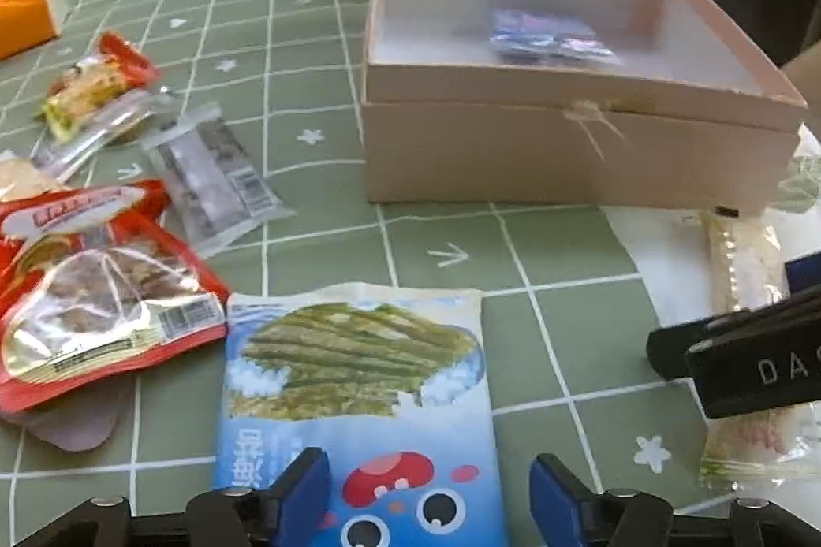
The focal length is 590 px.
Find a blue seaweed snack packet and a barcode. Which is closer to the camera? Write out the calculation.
Blue seaweed snack packet: at (366, 373), depth ≈ 18.4 cm
Barcode: at (181, 320), depth ≈ 20.4 cm
Comparison: 18.4 < 20.4
Closer to the camera: blue seaweed snack packet
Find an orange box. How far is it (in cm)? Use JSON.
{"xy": [1, 7], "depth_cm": 34.6}
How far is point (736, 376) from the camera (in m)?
0.129
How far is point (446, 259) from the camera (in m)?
0.234
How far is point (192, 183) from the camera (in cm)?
25.6
